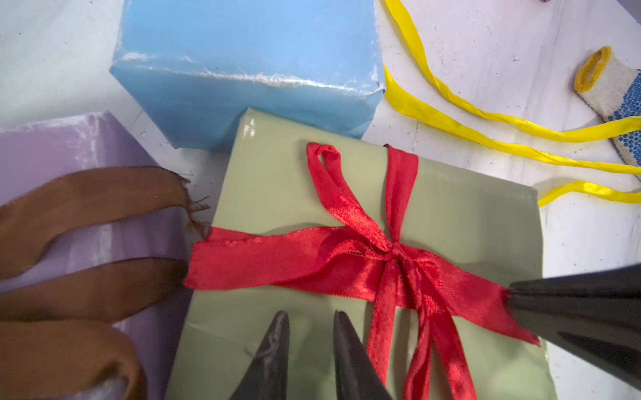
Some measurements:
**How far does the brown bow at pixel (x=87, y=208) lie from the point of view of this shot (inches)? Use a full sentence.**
The camera sees the brown bow at pixel (x=87, y=208) at a depth of 3 inches.

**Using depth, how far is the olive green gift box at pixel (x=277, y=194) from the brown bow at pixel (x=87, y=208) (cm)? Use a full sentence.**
In the real scene, the olive green gift box at pixel (x=277, y=194) and the brown bow at pixel (x=87, y=208) are separated by 7 centimetres, point to point.

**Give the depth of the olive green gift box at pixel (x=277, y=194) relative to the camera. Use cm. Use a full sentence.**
In this image, the depth of the olive green gift box at pixel (x=277, y=194) is roughly 11 centimetres.

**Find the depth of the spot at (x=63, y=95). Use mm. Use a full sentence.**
The spot at (x=63, y=95) has a depth from the camera of 168 millimetres.

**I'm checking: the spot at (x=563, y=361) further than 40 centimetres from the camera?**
No

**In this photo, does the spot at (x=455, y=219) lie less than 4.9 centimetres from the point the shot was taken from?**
No

